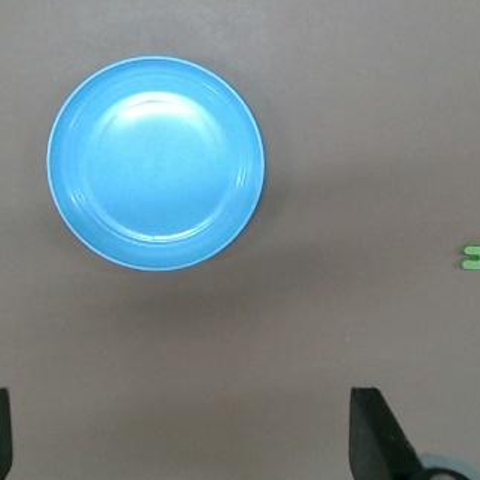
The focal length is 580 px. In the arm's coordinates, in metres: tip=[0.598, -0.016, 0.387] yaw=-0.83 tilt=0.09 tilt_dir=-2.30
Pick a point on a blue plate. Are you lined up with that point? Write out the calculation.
Blue plate: at (155, 161)
Spot straight below the gripper: (203, 175)
Gap right in the picture ≈ -0.045 m
Gap up in the picture ≈ 0.014 m
Picture right, in the arm's axes = (cos(yaw), sin(yaw)) = (cos(-0.83), sin(-0.83)) = (0.675, -0.738)
Picture up, in the arm's axes = (-sin(yaw), cos(yaw)) = (0.738, 0.675)
Move = gap right * picture right + gap up * picture up = -0.045 * (0.675, -0.738) + 0.014 * (0.738, 0.675) = (-0.020, 0.043) m
New position = tip + move = (0.598, -0.016) + (-0.020, 0.043) = (0.578, 0.027) m
Distance to move = sqrt((-0.020)^2 + 0.043^2) = 0.047 m
Lined up (within 0.02 m)? 0.047 >= 0.02, so no
